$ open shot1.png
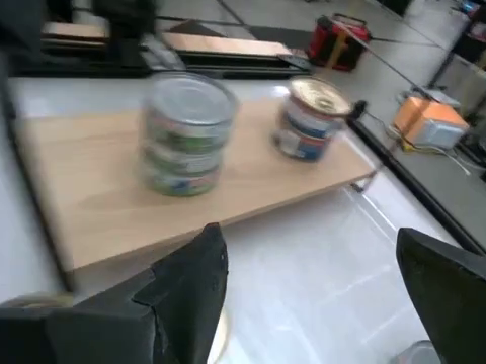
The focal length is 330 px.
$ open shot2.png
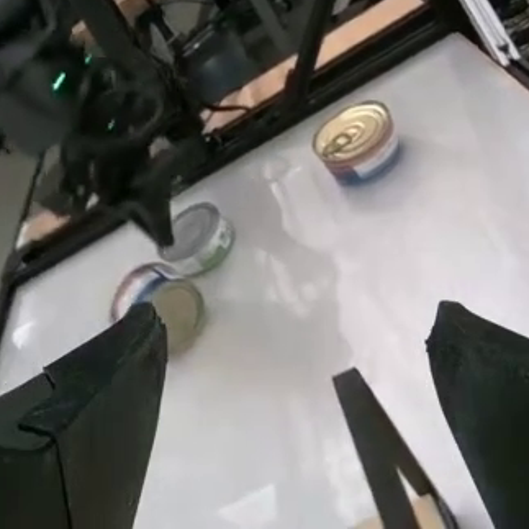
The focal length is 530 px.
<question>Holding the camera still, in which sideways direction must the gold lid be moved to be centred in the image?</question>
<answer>left</answer>
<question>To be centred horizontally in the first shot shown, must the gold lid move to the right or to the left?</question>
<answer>left</answer>
